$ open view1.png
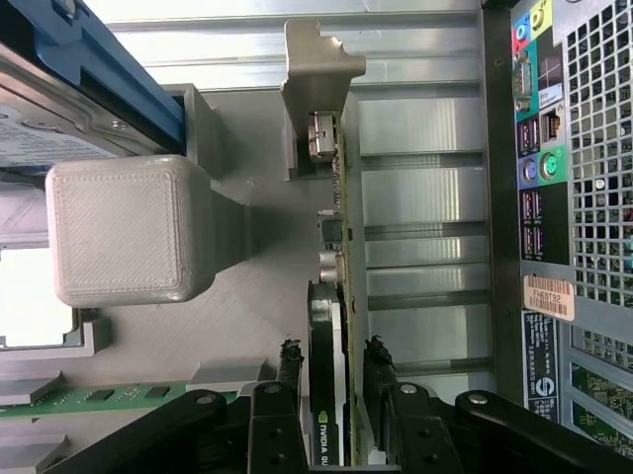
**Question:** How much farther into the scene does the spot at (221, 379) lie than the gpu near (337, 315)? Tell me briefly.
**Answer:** I'd say 0.06 metres.

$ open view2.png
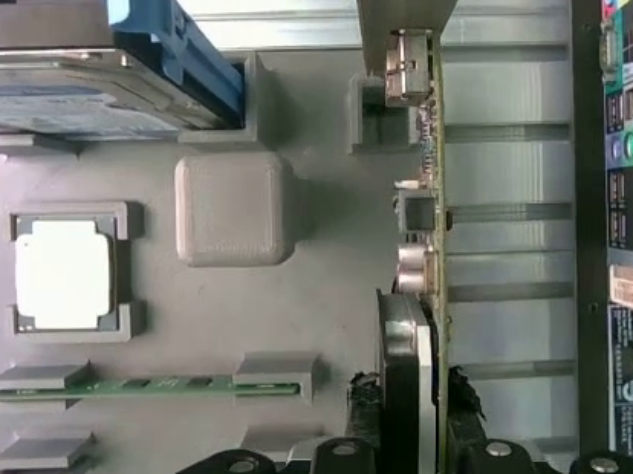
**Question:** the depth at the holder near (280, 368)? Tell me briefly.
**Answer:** I'd say 0.29 metres.

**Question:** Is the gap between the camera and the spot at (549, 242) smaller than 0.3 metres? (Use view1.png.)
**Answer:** yes

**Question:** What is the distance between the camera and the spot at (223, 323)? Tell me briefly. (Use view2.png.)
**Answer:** Maybe 0.31 metres.

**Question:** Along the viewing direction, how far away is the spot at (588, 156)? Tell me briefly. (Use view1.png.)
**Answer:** Roughly 0.16 metres.

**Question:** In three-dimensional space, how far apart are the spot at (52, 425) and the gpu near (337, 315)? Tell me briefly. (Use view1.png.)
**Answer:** My estimate is 0.19 metres.

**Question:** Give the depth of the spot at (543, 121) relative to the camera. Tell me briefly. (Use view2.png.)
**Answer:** The camera is 0.29 metres from the spot at (543, 121).

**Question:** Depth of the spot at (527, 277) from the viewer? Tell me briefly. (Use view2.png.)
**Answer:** It's 0.30 metres away.

